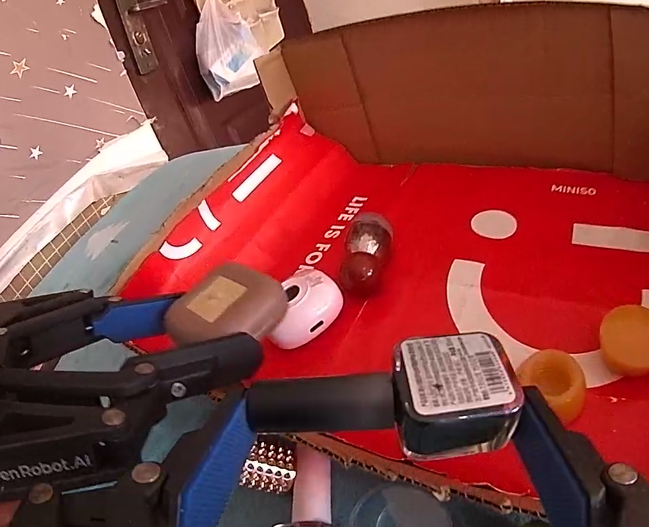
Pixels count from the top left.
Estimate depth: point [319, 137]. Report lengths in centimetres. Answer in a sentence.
Point [319, 137] appears at a camera distance of 38.6 cm.
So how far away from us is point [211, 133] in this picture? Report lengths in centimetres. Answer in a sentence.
In this image, the depth of point [211, 133] is roughly 106.6 cm.
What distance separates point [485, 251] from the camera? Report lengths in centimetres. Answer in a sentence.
Point [485, 251] is at a depth of 24.4 cm.
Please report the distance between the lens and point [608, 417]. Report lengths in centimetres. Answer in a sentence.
The distance from the camera to point [608, 417] comes out to 13.9 cm.
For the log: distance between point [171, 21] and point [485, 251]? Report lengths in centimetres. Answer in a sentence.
Between point [171, 21] and point [485, 251], the distance is 102.7 cm.
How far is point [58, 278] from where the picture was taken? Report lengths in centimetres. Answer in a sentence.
Measured from the camera, point [58, 278] is 47.3 cm away.
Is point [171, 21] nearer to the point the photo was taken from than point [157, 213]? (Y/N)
N
